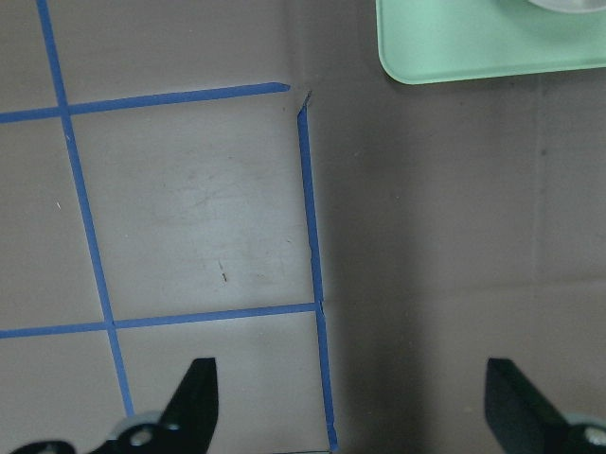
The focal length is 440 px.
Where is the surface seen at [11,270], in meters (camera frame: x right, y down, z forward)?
(-0.319, 0.046, 0.475)

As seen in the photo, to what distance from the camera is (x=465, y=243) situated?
0.471 metres

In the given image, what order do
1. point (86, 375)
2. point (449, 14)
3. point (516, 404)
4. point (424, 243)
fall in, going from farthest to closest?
point (86, 375), point (424, 243), point (449, 14), point (516, 404)

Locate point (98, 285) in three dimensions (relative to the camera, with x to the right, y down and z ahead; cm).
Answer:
(-22.5, 6.1, 47.9)

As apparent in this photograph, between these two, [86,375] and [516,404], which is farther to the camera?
[86,375]

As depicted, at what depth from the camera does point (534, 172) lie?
0.456 meters

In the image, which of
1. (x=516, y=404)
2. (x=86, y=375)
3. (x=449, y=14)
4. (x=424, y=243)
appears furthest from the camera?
(x=86, y=375)

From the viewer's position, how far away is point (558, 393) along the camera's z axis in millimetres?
510

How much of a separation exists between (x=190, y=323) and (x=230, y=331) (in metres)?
0.045

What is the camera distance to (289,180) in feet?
1.495

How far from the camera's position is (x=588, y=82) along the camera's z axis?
0.437m

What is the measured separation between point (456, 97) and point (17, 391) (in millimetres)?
584

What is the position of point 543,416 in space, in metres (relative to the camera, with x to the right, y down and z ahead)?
(0.060, 0.048, 0.111)

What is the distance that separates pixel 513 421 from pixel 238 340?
399mm

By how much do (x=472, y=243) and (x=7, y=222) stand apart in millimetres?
496

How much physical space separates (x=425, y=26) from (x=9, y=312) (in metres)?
0.532

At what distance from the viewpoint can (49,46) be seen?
1.402 feet

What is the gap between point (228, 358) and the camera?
498mm

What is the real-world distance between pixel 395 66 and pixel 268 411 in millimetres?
404

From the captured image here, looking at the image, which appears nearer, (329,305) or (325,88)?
(325,88)

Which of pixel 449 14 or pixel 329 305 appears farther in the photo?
pixel 329 305

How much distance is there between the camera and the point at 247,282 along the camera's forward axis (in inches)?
18.85

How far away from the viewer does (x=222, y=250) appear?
0.471m
